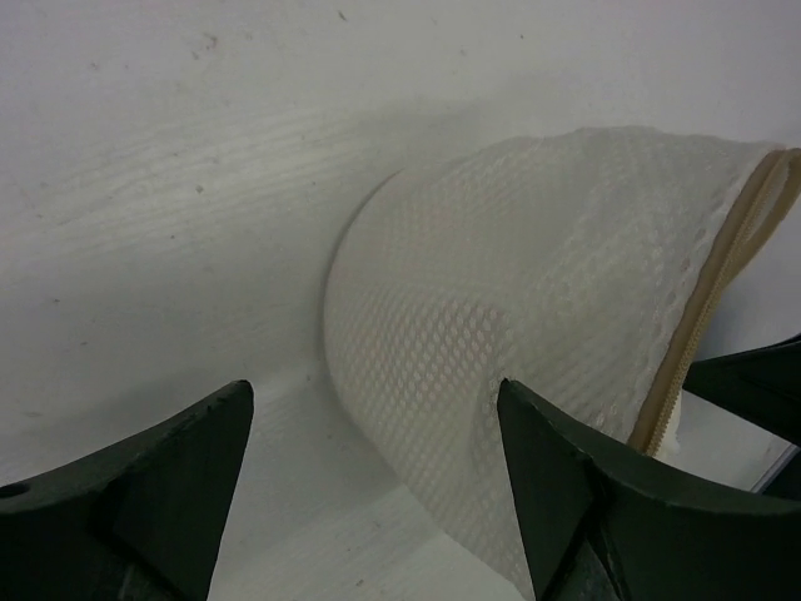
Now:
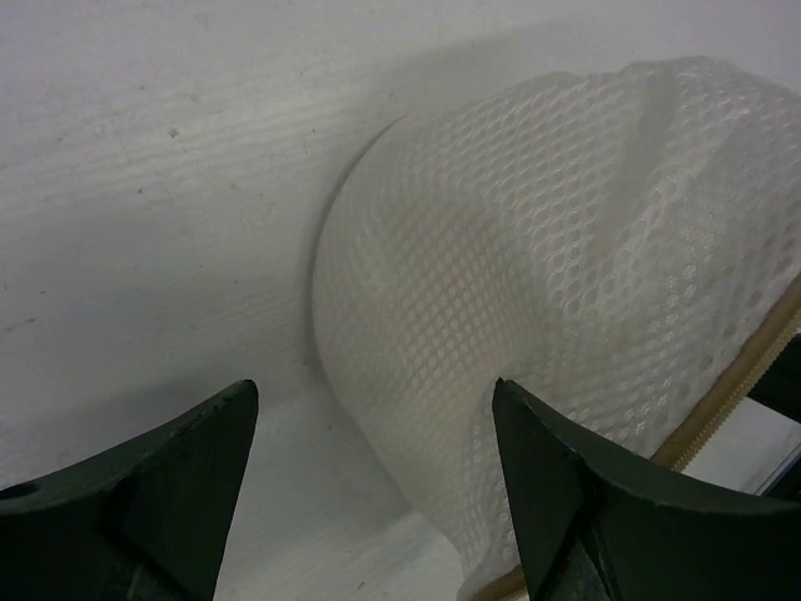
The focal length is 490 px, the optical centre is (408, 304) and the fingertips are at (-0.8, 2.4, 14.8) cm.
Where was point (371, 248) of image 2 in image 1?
[374, 283]
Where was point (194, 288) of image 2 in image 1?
[215, 315]
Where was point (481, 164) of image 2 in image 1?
[461, 217]
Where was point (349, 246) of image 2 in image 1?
[355, 281]
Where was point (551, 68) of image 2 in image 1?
[516, 130]
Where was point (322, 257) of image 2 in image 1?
[331, 291]
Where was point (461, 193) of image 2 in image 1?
[446, 240]
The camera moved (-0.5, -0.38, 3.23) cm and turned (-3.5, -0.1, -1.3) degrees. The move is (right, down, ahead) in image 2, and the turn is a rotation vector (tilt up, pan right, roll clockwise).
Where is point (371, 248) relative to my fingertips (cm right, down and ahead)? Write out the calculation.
In image 1: (374, 283)
Lens distortion: small
Corrected for the turn = (374, 283) rotated by (3.5, 0.1, 1.3) degrees = (376, 252)
Parallax in x = 376 - 371 = 5 px, too small to triangulate
Estimated depth ≈ 17.5 cm
Right of the camera = (x - centre x) × depth / focal length = (371 - 408) × 17.5 / 490 = -1.3 cm
Down from the camera = (y - centre y) × depth / focal length = (248 - 304) × 17.5 / 490 = -2.0 cm
From the fingertips = (right, down, depth) - fingertips = (-1.3, -2.0, 17.5) - (-0.8, 2.4, 14.8) = (-0.5, -4.4, 2.7) cm
Is that point where the fingertips would close? no
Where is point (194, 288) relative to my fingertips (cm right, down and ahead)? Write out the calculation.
In image 1: (215, 315)
Lens distortion: small
Corrected for the turn = (215, 315) rotated by (3.5, 0.1, 1.3) degrees = (216, 281)
Parallax in x = 216 - 194 = 22 px
Pixels from centre = 216 - 408 = -192 px
Depth = (focal length × move right - pixels from centre × move ahead) / parallax = (490 × (-0.5) - (-192) × 3.23) / 22 = (-245 - (-620.16)) / 22 = 375.16 / 22 = 17.1 cm
Right of the camera = (x - centre x) × depth / focal length = (194 - 408) × 17.1 / 490 = -7.5 cm
Down from the camera = (y - centre y) × depth / focal length = (288 - 304) × 17.1 / 490 = -0.6 cm
From the fingertips = (right, down, depth) - fingertips = (-7.5, -0.6, 17.1) - (-0.8, 2.4, 14.8) = (-6.7, -3.0, 2.3) cm
Is that point where the fingertips would close? no
